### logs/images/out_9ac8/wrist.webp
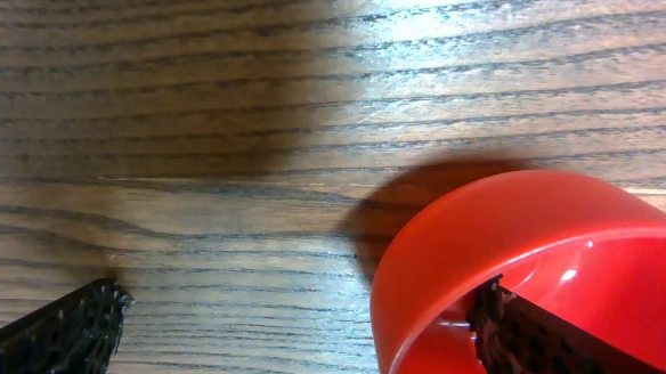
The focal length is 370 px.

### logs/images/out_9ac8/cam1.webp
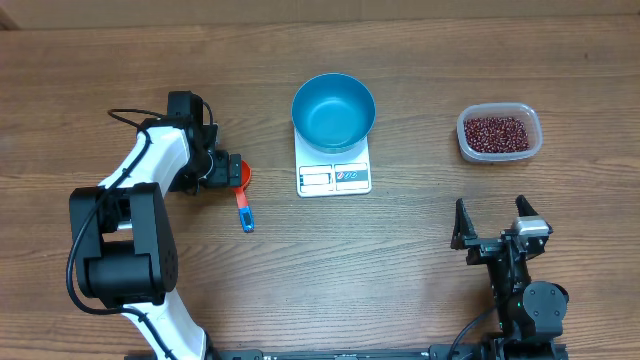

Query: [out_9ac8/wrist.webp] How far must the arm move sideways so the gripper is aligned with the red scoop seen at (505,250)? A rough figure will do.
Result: right by 4 centimetres
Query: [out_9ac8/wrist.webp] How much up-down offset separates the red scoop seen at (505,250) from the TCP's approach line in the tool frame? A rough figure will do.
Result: up by 3 centimetres
